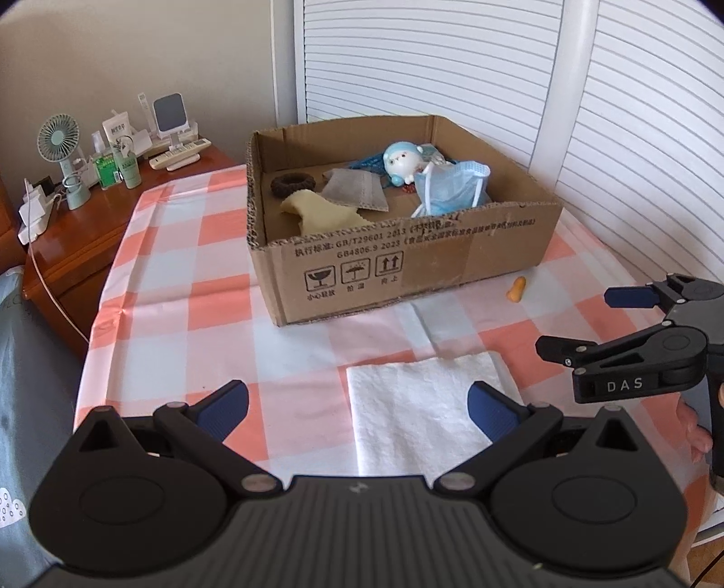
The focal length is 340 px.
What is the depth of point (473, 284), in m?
0.28
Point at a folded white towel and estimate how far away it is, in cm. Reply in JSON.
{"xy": [421, 407], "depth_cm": 20.1}
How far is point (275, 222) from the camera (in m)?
0.31
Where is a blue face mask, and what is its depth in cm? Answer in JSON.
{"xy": [453, 188], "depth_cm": 24.1}
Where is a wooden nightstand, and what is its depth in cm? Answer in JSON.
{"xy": [91, 235], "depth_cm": 43.3}
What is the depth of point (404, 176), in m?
0.35
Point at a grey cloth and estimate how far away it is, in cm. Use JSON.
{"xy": [355, 190], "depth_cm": 31.8}
